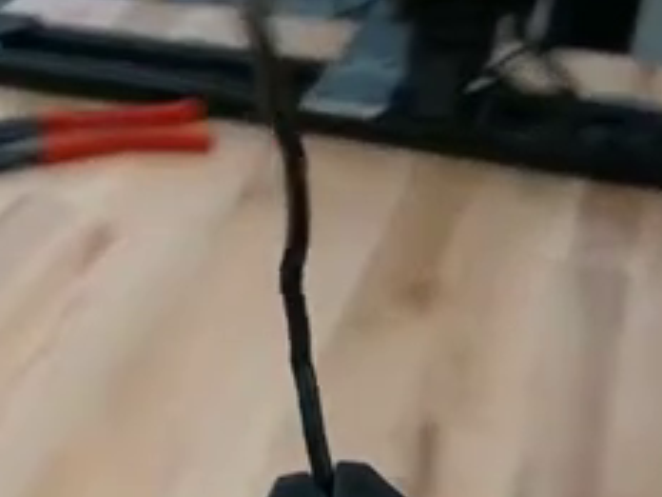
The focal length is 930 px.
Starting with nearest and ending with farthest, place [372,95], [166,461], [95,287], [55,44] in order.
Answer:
[166,461], [95,287], [372,95], [55,44]

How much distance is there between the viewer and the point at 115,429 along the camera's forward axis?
412mm

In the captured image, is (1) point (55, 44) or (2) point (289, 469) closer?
(2) point (289, 469)

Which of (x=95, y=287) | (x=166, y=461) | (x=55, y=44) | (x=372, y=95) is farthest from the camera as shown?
(x=55, y=44)

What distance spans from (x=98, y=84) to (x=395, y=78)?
0.214 meters

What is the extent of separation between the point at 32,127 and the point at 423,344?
1.059 feet

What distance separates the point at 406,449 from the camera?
1.342 feet

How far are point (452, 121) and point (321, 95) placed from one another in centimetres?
9.2

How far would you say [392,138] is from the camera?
628 millimetres

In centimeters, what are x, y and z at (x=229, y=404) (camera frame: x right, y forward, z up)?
(-4.8, 42.8, -7.3)

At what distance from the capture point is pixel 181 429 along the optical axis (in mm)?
414

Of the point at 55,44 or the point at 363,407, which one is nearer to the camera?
the point at 363,407

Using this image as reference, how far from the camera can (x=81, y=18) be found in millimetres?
796

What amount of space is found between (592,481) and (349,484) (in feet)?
1.071

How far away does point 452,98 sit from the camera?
612 millimetres

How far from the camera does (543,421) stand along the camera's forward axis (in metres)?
0.427

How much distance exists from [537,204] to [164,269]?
229 millimetres

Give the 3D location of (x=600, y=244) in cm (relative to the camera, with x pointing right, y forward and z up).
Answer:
(15.1, 54.7, 0.1)

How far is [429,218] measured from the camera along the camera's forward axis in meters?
0.563

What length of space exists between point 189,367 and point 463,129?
0.258m

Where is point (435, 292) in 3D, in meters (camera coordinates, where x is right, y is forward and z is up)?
(0.054, 0.505, -0.025)

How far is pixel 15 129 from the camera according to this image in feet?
2.045

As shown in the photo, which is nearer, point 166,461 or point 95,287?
point 166,461
